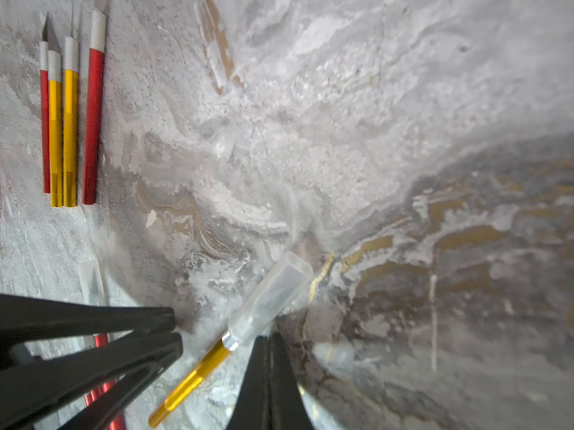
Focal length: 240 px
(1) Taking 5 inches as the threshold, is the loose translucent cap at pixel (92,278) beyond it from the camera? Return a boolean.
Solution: true
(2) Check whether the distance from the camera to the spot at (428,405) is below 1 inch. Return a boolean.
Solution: false
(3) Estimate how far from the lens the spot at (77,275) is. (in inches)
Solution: ~7.5 inches
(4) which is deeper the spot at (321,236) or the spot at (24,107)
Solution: the spot at (24,107)
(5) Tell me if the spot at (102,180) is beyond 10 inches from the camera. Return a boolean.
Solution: false
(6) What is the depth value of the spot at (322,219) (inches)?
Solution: ~3.4 inches
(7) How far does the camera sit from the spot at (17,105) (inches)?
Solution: ~9.3 inches
